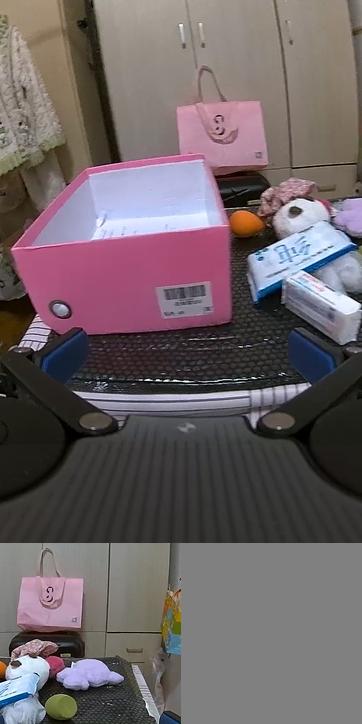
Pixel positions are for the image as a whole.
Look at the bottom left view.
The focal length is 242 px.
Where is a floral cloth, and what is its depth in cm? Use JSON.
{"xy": [34, 647], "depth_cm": 47.5}
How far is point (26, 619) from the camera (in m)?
1.134
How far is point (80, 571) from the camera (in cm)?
120.1
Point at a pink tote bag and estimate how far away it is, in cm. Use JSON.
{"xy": [50, 604], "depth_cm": 113.4}
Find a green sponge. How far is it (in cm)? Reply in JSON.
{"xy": [61, 706], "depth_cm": 35.5}
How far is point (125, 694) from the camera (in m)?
0.447
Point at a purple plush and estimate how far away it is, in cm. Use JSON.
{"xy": [89, 676], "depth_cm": 45.0}
